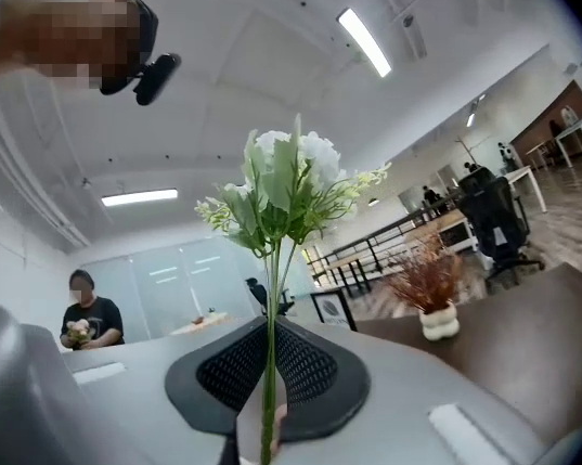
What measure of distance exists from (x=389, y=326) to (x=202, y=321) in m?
2.694

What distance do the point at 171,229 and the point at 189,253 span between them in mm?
678

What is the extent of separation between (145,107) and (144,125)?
0.294 meters

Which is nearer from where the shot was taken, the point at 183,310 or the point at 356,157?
the point at 183,310

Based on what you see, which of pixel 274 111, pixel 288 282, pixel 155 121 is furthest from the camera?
pixel 288 282

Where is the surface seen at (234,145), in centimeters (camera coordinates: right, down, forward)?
(-109.5, -174.5, 292.9)

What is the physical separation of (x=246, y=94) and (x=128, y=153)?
2177 millimetres

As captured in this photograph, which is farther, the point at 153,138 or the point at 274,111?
the point at 274,111

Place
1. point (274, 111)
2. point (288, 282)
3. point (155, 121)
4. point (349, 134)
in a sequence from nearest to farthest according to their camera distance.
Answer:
point (155, 121) → point (274, 111) → point (349, 134) → point (288, 282)

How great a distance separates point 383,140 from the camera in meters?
2.783

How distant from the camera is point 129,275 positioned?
7.171ft

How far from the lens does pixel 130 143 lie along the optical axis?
5.531 feet

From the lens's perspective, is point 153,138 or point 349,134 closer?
point 153,138

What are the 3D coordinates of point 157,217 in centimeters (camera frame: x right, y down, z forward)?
(-290.8, -34.4, 291.7)

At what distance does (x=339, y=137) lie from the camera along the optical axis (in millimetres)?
3387

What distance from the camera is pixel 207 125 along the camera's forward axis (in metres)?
2.233

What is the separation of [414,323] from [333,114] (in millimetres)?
3919

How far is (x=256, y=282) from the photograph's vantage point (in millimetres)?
2693

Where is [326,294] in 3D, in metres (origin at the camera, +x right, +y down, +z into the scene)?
(0.130, 0.219, 0.562)

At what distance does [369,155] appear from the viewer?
3.049 metres

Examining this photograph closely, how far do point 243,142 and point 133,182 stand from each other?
7.521 ft

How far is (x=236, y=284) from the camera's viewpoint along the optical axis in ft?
11.156

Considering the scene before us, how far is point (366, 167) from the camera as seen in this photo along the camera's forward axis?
10.284 ft
